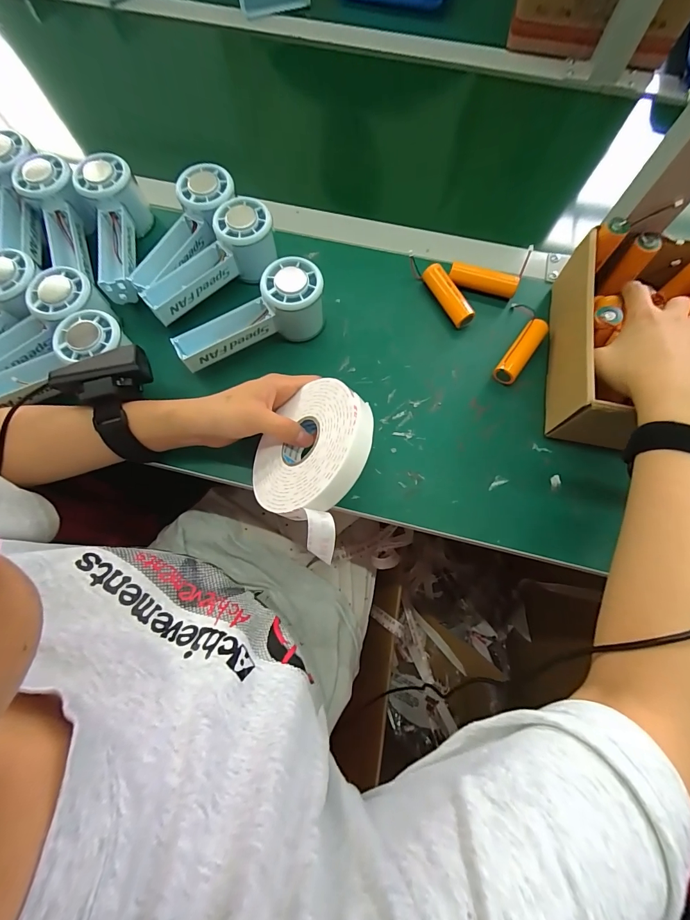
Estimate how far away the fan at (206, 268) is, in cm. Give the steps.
Endpoints: (268, 209), (162, 324)
Physical size: about 16.3 cm
Size in pixels = sqrt((268 - 162)^2 + (324 - 209)^2) = 156 px
Focal length: about 370 px
Depth = focal length * physical size / size in pixels = 370 * 16.3 / 156 = 38.7 cm
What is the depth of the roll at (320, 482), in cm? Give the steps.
Endpoints: (361, 398), (307, 549)
Physical size: about 12.6 cm
Size in pixels = sqrt((361 - 307)^2 + (549 - 398)^2) = 160 px
Depth = focal length * physical size / size in pixels = 370 * 12.6 / 160 = 29.1 cm
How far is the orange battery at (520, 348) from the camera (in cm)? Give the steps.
Endpoints: (544, 320), (498, 383)
Physical size: about 7.9 cm
Size in pixels = sqrt((544 - 498)^2 + (383 - 320)^2) = 78 px
Depth = focal length * physical size / size in pixels = 370 * 7.9 / 78 = 37.5 cm
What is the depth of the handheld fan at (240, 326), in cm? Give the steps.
Endpoints: (191, 372), (321, 273)
Physical size: about 16.0 cm
Size in pixels = sqrt((321 - 191)^2 + (372 - 273)^2) = 163 px
Depth = focal length * physical size / size in pixels = 370 * 16.0 / 163 = 36.3 cm
